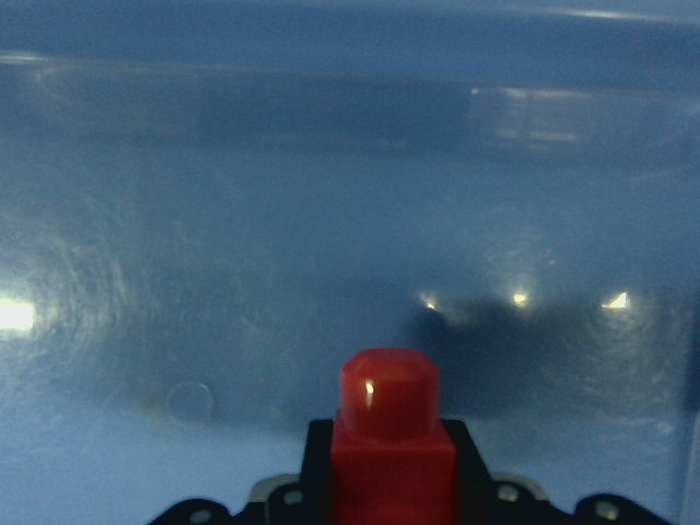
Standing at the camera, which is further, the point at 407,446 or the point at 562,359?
the point at 562,359

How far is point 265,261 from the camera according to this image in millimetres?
164

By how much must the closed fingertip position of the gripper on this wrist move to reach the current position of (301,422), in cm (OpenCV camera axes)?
(-3.0, -0.4, 1.1)

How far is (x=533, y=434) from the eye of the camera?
0.569ft

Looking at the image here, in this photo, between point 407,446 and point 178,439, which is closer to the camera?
point 407,446

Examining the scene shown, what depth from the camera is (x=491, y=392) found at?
0.171 m

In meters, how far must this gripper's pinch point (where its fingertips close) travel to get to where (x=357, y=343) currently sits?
0.034

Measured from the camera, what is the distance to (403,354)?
0.149 meters

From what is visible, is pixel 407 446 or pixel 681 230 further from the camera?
pixel 681 230

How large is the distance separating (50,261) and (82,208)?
0.81 inches

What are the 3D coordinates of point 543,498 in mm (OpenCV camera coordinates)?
(43, 54, 115)

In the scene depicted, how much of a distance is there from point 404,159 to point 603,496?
0.344 feet

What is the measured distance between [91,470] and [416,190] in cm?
14.5

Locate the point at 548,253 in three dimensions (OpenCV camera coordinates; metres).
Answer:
(0.063, -0.003, 0.165)

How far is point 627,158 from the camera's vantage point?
0.161 m

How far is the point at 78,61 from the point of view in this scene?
0.503ft

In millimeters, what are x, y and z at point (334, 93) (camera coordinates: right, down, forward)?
(-6, -52, 157)

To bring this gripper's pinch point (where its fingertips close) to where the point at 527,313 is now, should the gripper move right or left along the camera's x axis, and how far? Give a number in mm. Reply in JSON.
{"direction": "right", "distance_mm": 46}

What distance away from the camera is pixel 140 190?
16.0 centimetres

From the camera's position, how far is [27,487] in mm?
173

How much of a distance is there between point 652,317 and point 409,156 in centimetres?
9.8

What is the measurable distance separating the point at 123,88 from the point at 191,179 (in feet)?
0.112

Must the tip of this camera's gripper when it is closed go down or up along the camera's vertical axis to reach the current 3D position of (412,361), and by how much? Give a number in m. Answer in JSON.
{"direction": "up", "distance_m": 0.030}

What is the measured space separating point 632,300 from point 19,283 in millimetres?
201

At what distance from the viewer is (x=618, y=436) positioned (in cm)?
17.4
